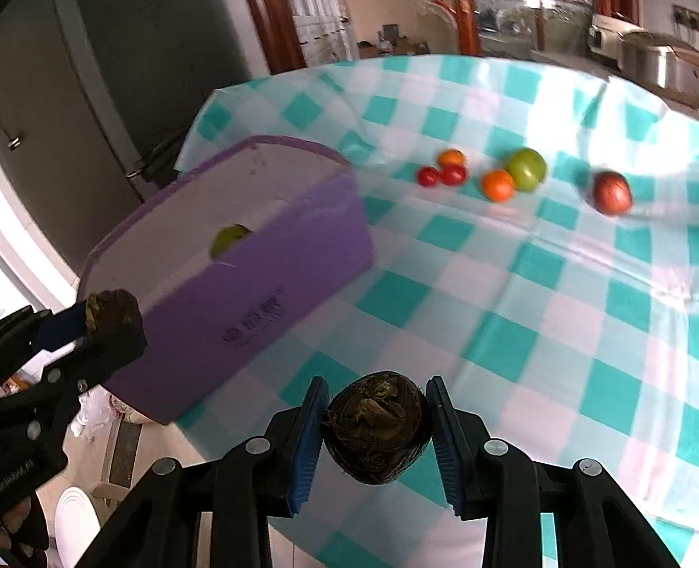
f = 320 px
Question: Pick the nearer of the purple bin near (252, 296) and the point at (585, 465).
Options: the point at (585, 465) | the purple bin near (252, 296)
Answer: the point at (585, 465)

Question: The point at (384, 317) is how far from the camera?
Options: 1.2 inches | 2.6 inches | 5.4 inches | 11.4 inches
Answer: 11.4 inches

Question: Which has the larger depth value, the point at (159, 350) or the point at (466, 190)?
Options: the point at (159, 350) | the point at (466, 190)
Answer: the point at (466, 190)

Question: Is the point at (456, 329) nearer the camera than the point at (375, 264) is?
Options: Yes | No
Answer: Yes

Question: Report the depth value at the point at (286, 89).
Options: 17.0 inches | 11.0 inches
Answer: 17.0 inches

